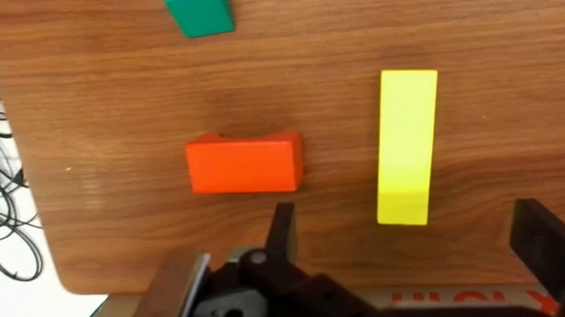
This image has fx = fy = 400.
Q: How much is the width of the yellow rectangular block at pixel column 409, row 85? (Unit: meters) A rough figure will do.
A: 0.03 meters
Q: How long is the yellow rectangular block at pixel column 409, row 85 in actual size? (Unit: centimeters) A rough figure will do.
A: 9 centimeters
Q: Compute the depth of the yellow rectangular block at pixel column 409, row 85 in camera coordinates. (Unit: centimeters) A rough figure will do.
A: 22 centimeters
